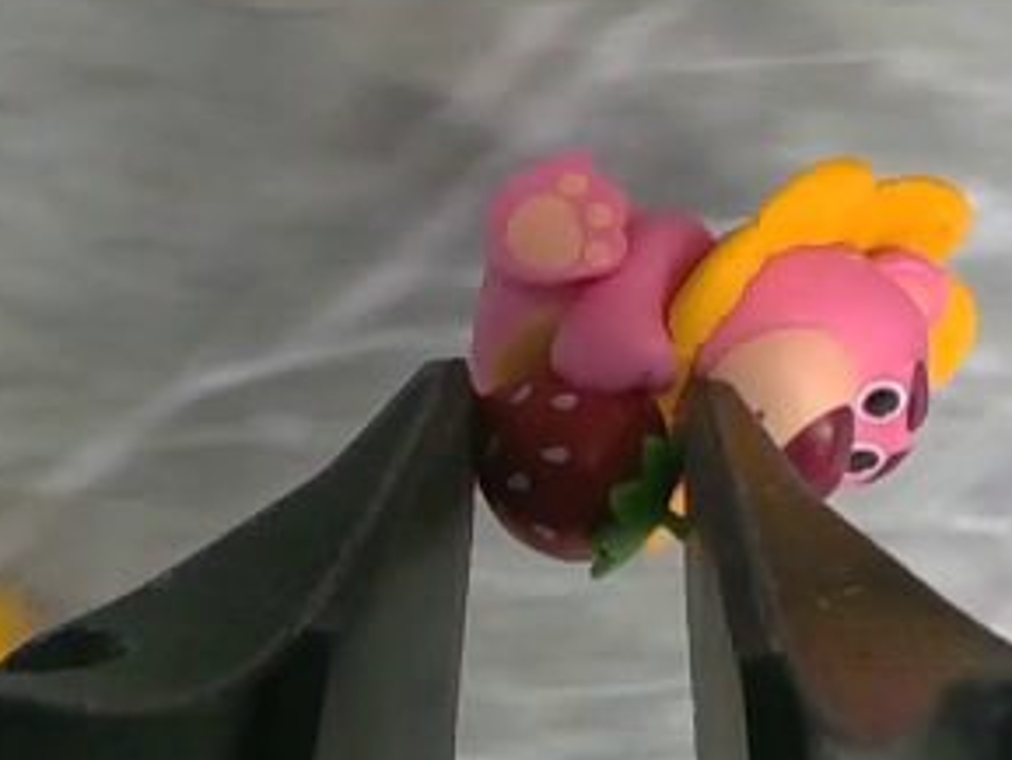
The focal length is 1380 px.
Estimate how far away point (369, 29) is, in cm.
19.4
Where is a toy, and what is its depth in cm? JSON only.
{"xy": [824, 309], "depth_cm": 14.7}
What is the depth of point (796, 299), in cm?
14.7
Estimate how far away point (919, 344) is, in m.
0.154
